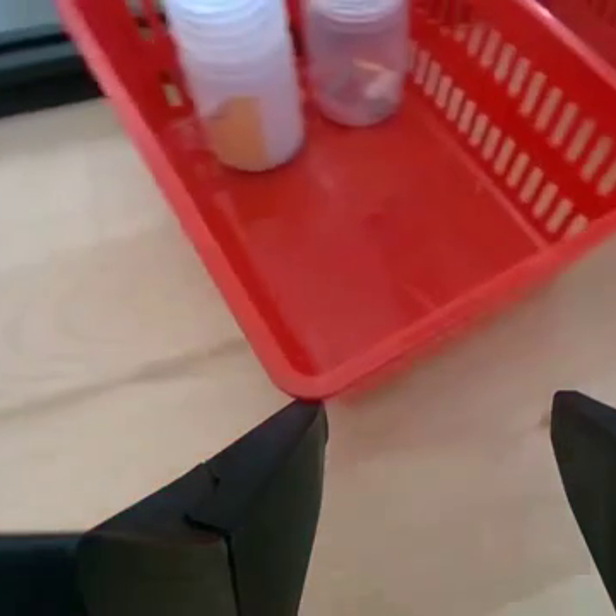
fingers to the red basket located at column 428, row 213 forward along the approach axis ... 9.4 centimetres
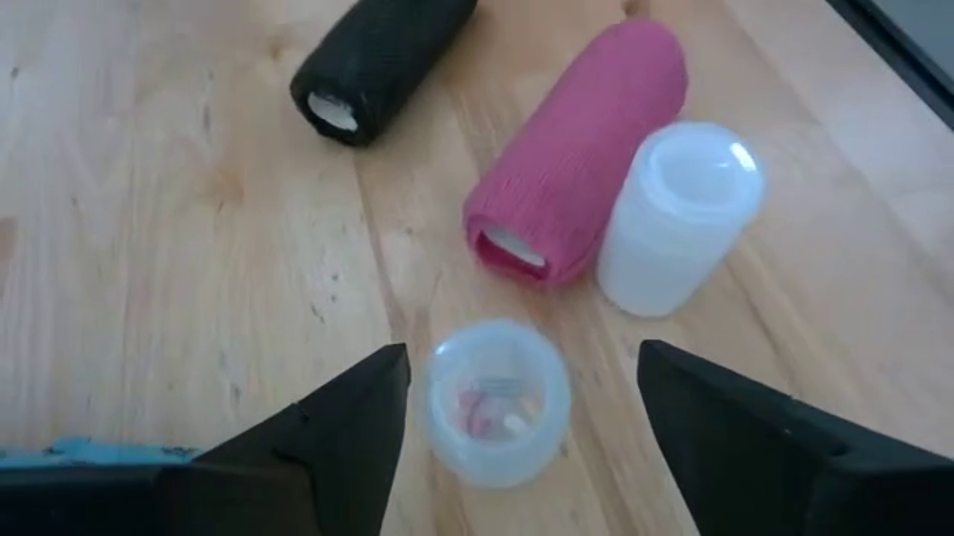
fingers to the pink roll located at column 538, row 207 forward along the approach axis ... 4.6 centimetres
